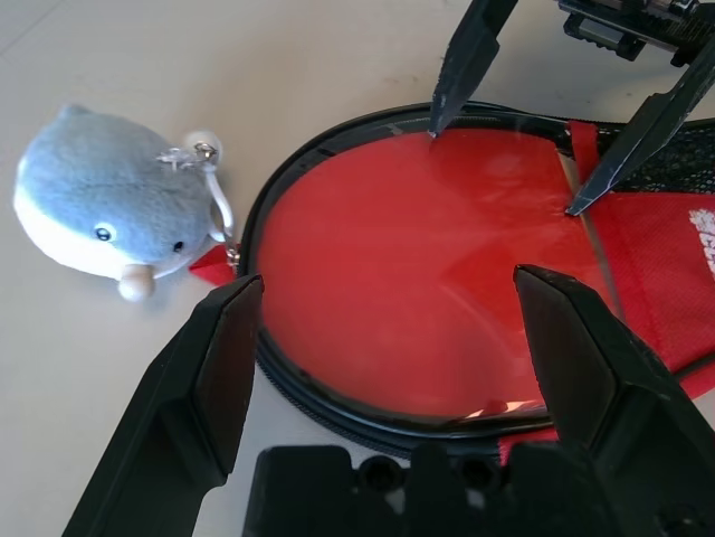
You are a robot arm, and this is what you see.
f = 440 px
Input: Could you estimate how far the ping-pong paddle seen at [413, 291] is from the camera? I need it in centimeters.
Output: 18.2 cm
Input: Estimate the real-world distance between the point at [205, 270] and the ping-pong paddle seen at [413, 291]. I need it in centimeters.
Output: 9.5 cm
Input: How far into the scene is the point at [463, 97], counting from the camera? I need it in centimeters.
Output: 19.6 cm
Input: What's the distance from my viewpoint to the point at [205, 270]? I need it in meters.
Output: 0.201 m
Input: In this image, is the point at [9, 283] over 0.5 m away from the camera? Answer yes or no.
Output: no
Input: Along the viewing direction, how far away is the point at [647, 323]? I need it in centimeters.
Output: 16.6 cm
